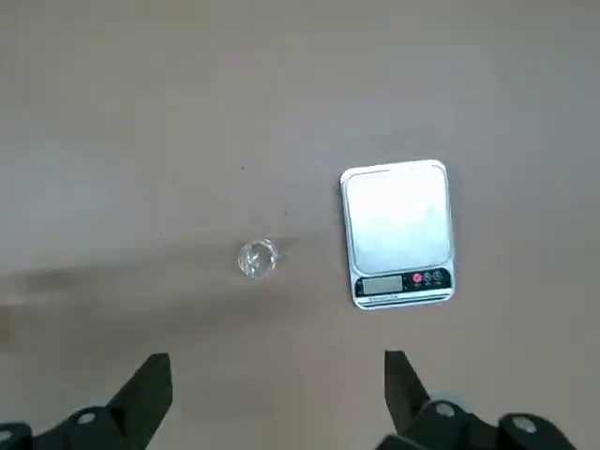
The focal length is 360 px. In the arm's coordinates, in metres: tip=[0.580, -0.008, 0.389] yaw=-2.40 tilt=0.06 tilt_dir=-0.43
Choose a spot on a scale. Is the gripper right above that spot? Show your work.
Scale: at (397, 203)
Where the gripper would land: (302, 247)
Error right in the picture: about 0.130 m
Error up in the picture: about 0.062 m
Picture right, in the arm's axes = (cos(yaw), sin(yaw)) = (cos(-2.40), sin(-2.40)) = (-0.737, -0.675)
Picture up, in the arm's axes = (-sin(yaw), cos(yaw)) = (0.675, -0.737)
Move = error right * picture right + error up * picture up = 0.130 * (-0.737, -0.675) + 0.062 * (0.675, -0.737) = (-0.054, -0.133) m
Target = tip + move = (0.580, -0.008) + (-0.054, -0.133) = (0.526, -0.141) m
Distance to move = sqrt((-0.054)^2 + (-0.133)^2) = 0.144 m
Lined up (within 0.02 m)? 0.144 >= 0.02, so no
